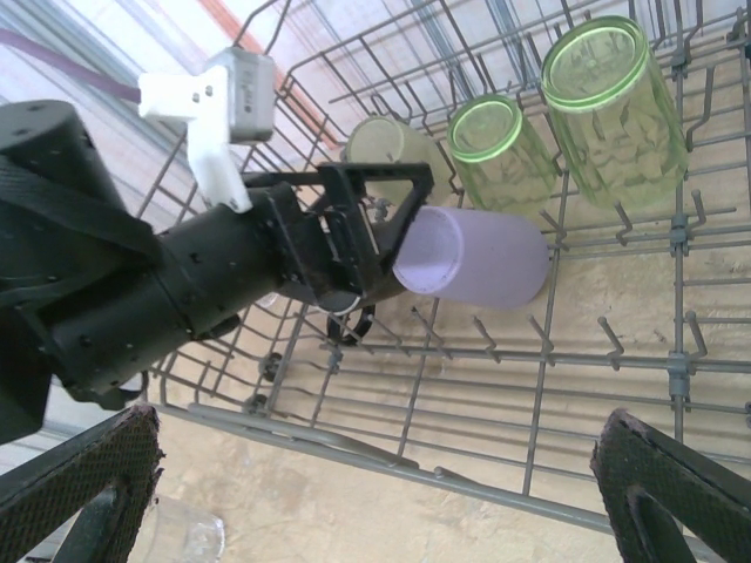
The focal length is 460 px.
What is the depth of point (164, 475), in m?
0.602
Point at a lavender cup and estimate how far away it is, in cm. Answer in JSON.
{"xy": [475, 257], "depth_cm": 31.2}
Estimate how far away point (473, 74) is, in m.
0.610
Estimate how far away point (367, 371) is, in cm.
49.2
